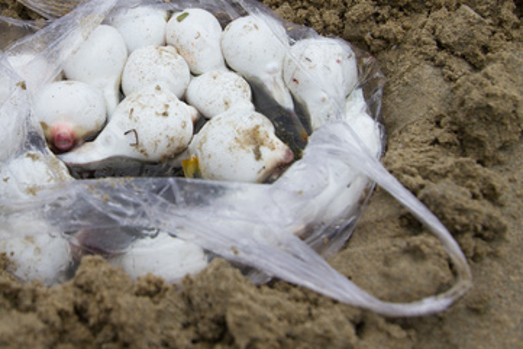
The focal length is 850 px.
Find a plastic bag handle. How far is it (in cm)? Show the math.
Location: (310, 261)
Edges: (157, 217), (464, 255)
Size in pixels = √((464 - 157)² + (255 - 217)²) = 309 px
Physical size ≈ 18.5 cm
Depth = focal length × physical size / size in pixels = 850 × 18.5 / 309 = 50.9 cm
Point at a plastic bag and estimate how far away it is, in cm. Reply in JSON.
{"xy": [144, 203], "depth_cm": 53.0}
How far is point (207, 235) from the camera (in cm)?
51.7
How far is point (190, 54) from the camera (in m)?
0.631
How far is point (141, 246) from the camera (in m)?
0.528
